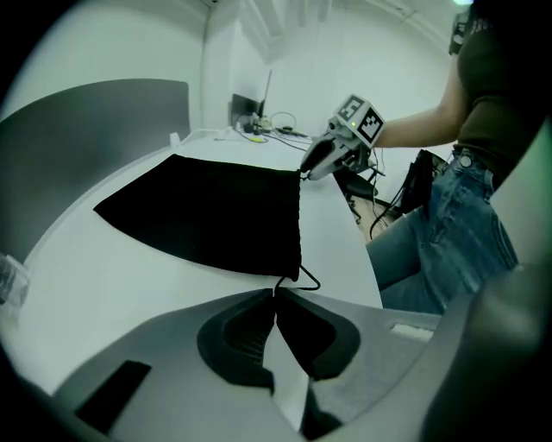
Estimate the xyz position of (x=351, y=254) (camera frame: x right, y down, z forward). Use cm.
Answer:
(10.2, 4.2, 15.9)

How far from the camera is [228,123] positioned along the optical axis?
754 millimetres

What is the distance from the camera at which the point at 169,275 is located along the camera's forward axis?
0.104 metres

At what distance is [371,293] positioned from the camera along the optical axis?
120 millimetres

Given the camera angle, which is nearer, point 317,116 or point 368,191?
point 368,191

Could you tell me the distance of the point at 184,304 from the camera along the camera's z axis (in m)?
0.090

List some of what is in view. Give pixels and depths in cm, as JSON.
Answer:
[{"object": "bag", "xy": [208, 217], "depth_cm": 16.0}]

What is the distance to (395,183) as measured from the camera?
5.883 feet

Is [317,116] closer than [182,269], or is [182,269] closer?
[182,269]

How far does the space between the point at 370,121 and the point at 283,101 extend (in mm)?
1799

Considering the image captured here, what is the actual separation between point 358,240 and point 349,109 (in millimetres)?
238

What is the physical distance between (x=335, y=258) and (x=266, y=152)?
421mm

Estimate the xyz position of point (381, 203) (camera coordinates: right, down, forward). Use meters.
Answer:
(1.980, -0.363, 2.039)

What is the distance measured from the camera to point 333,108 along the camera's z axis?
4.205ft

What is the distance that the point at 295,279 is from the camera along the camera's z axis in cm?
12.7

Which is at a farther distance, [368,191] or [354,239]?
[368,191]

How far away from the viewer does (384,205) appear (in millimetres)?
2047

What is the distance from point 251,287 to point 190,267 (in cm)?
6.6
